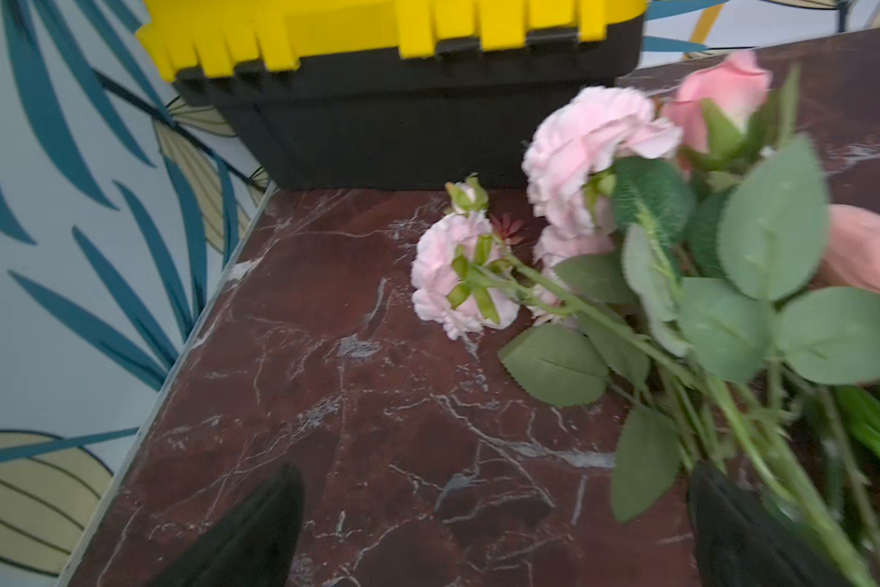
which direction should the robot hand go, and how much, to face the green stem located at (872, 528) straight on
Before approaching the green stem located at (872, 528), the arm must first move 152 millimeters to the right and 72 millimeters down.
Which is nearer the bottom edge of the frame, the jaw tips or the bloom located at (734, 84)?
The jaw tips are nearer the bottom of the frame than the bloom located at (734, 84).
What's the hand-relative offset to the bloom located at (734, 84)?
The hand-frame displacement from the fingertips to the bloom located at (734, 84) is 133 millimeters to the right, 71 millimeters up and 169 millimeters forward.
